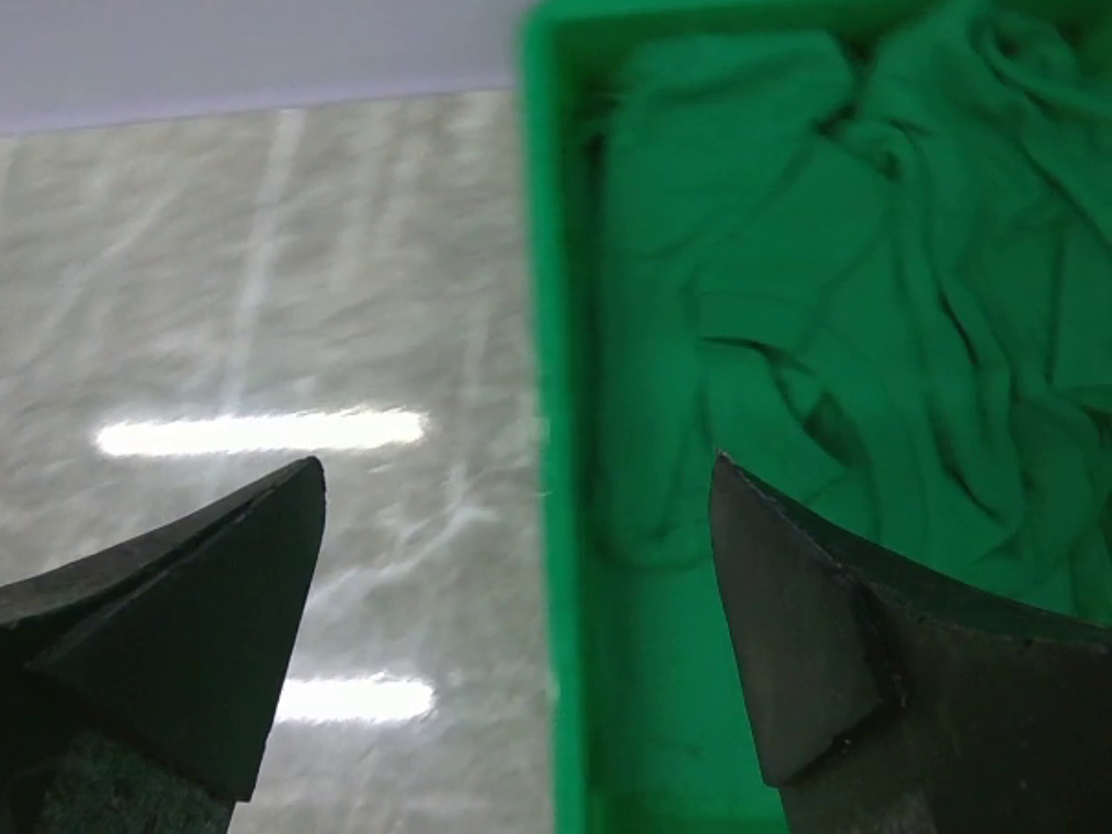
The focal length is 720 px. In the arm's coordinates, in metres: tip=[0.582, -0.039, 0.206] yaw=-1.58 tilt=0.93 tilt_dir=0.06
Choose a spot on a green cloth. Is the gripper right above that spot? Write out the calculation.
Green cloth: at (857, 247)
Spot straight below the gripper: (559, 456)
Gap right in the picture ~ 0.121 m
Gap up in the picture ~ 0.086 m
Picture right, in the arm's axes = (cos(yaw), sin(yaw)) = (cos(-1.58), sin(-1.58)) = (-0.009, -1.000)
Picture up, in the arm's axes = (-sin(yaw), cos(yaw)) = (1.000, -0.009)
Move = gap right * picture right + gap up * picture up = 0.121 * (-0.009, -1.000) + 0.086 * (1.000, -0.009) = (0.085, -0.122) m
Target = tip + move = (0.582, -0.039) + (0.085, -0.122) = (0.667, -0.161) m
Length of the move = sqrt(0.085**2 + (-0.122)**2) = 0.149 m
Lined up (within 0.02 m)? 0.149 >= 0.02, so no
